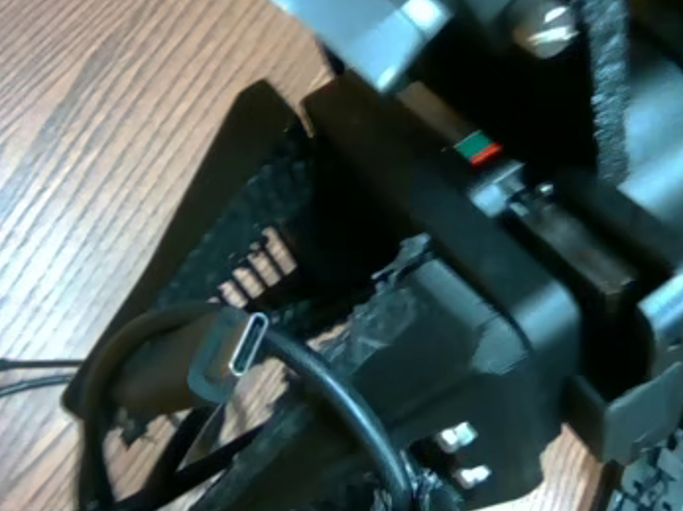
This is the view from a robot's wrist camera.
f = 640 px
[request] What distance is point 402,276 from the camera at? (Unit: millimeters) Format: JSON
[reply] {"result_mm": 100}
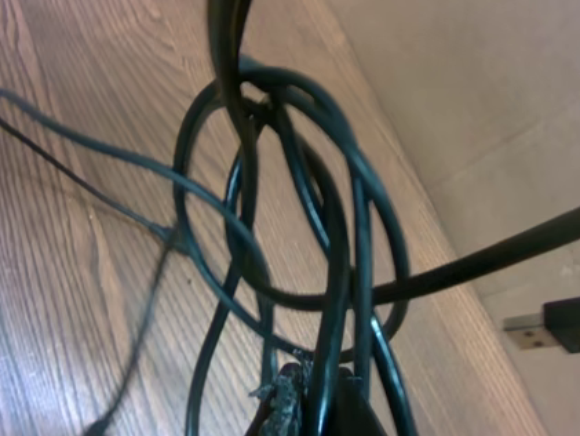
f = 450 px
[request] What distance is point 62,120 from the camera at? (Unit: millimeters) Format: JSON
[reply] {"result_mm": 377}
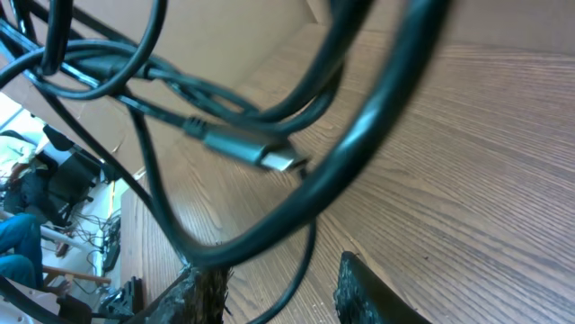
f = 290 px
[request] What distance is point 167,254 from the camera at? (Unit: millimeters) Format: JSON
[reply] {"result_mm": 591}
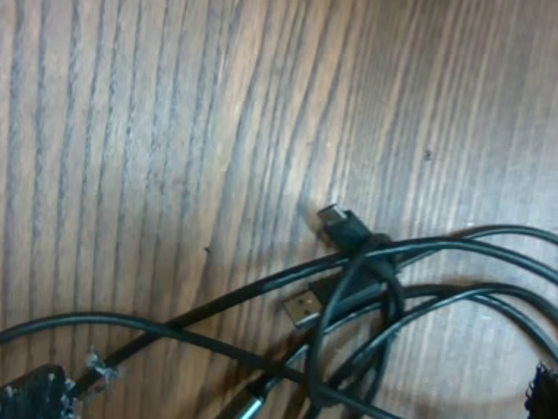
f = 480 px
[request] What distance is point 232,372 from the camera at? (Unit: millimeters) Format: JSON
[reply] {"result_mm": 191}
